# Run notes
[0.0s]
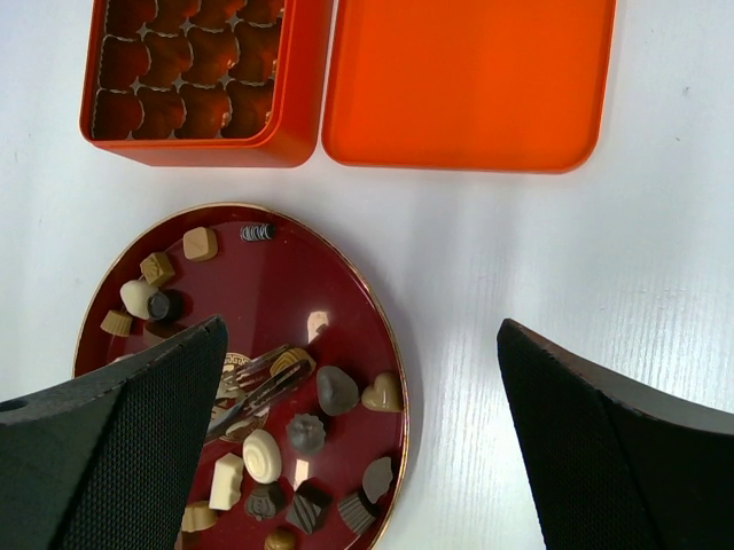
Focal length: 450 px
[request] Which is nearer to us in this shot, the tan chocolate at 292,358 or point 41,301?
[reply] Should be the tan chocolate at 292,358.
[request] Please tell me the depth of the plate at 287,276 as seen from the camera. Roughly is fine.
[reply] Roughly 0.34 metres from the viewpoint.
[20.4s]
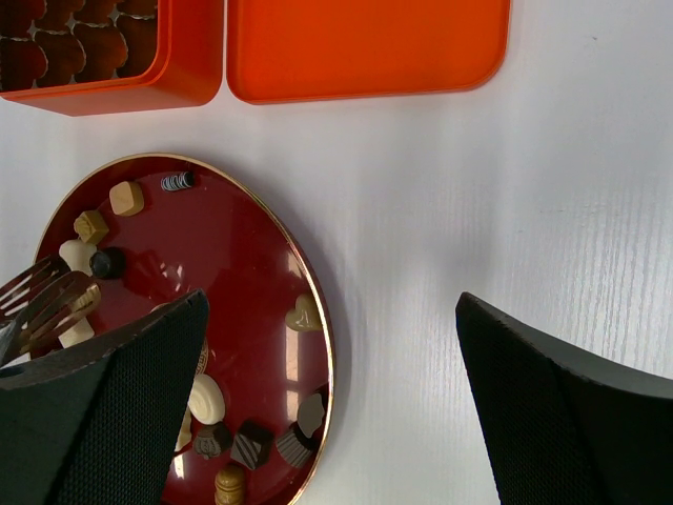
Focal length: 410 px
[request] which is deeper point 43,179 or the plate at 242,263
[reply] That's point 43,179.
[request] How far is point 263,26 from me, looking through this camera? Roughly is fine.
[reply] Roughly 0.29 metres.
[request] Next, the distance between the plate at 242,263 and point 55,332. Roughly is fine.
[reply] ~0.16 metres
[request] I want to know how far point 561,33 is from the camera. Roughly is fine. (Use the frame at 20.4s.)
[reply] The depth is 0.22 metres.
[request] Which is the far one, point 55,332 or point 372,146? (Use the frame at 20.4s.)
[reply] The more distant is point 55,332.
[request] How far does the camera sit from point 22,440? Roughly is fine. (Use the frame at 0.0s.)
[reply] Estimated at 0.06 metres.
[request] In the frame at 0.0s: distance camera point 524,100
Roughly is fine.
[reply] Depth: 0.29 metres.
